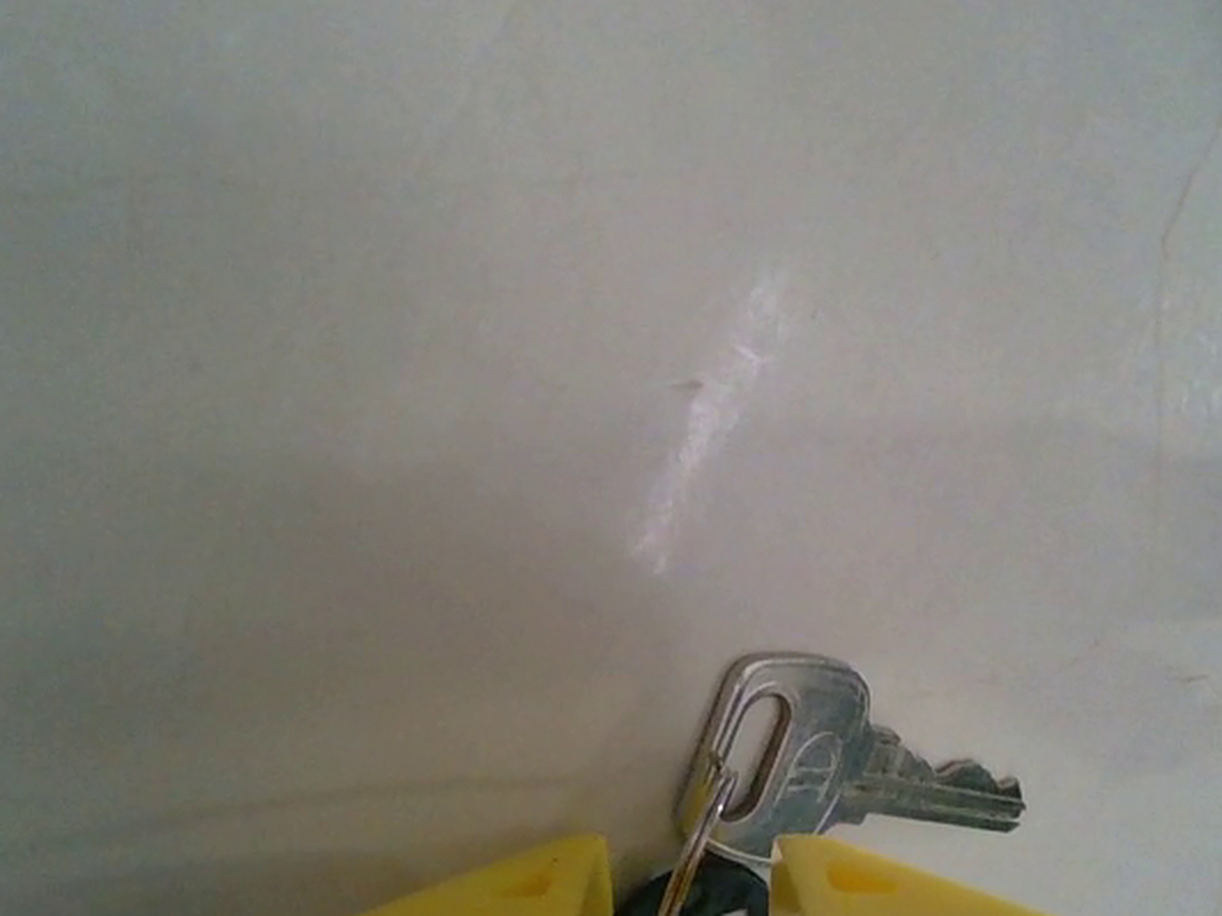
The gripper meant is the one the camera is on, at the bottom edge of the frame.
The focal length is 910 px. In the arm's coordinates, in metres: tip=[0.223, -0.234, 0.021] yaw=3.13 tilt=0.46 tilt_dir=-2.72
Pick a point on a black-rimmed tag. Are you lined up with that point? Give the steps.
Black-rimmed tag: at (726, 889)
Where the gripper would land: (667, 846)
Error right in the image ≈ 0.007 m
Error up in the image ≈ -0.007 m
Image right, in the arm's axes = (cos(yaw), sin(yaw)) = (cos(3.13), sin(3.13)) = (-1.000, 0.012)
Image up, in the arm's axes = (-sin(yaw), cos(yaw)) = (-0.012, -1.000)
Move = error right · image right + error up · image up = 0.007 · (-1.000, 0.012) + (-0.007) · (-0.012, -1.000) = (-0.007, 0.007) m
Goal = tip + move = (0.223, -0.234) + (-0.007, 0.007) = (0.216, -0.227) m
Length of the move = √((-0.007)² + 0.007²) = 0.010 m
Lined up (within 0.02 m)? 0.010 < 0.02, so yes
